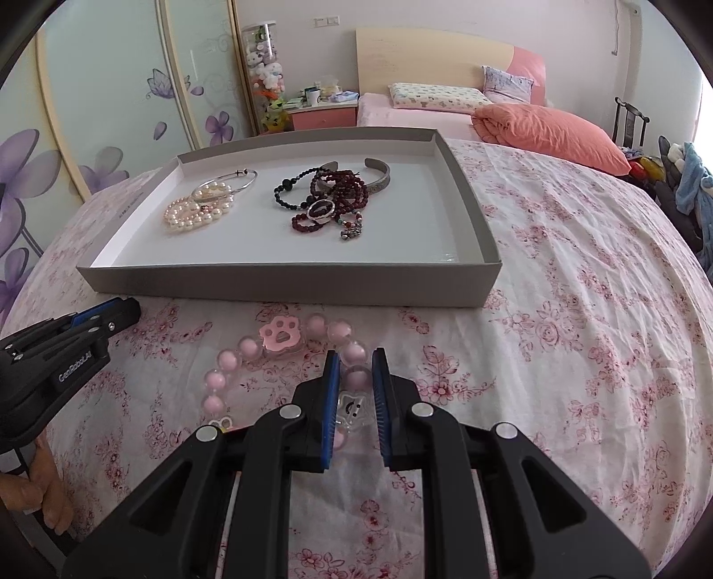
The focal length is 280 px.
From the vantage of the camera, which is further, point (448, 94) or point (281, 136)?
point (448, 94)

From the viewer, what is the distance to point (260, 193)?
0.770 feet

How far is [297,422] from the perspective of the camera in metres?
0.071

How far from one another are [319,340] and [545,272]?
0.155 m

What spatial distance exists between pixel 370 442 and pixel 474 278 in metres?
0.089

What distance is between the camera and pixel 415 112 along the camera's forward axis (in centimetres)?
130.3

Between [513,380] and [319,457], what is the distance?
0.338 ft

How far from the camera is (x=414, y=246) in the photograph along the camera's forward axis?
176 mm

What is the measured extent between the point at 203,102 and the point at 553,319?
183.9 centimetres

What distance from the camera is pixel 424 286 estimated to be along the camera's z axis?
0.429 ft

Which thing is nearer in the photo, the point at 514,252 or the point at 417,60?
the point at 514,252

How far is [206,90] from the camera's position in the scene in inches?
45.66

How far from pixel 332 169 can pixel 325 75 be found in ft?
6.570

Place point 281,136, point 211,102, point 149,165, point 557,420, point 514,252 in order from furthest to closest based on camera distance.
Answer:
point 211,102 > point 149,165 > point 281,136 > point 514,252 > point 557,420

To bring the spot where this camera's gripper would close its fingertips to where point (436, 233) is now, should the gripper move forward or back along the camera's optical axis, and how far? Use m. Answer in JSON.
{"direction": "forward", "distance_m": 0.054}

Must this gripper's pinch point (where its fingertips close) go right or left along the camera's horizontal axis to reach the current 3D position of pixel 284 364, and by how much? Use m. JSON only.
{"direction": "left", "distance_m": 0.037}

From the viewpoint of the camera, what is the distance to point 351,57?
1464mm

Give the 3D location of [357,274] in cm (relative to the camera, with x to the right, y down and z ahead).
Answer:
(0.1, -0.7, 12.7)

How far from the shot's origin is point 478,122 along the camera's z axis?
111.0cm

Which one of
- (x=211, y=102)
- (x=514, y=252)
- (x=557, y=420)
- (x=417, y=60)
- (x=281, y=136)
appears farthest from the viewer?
(x=417, y=60)

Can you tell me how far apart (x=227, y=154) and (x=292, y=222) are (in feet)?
0.583

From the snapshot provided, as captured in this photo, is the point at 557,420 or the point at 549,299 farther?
the point at 549,299

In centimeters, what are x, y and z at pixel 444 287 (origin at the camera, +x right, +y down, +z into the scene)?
(4.3, -0.1, 13.0)

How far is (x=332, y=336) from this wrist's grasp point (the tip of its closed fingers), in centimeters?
1.9

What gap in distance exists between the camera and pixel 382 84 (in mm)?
1571

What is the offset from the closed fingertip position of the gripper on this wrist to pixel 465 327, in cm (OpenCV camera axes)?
(5.7, -1.6, 0.8)

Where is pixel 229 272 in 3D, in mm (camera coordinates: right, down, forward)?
(-65, -9, 132)
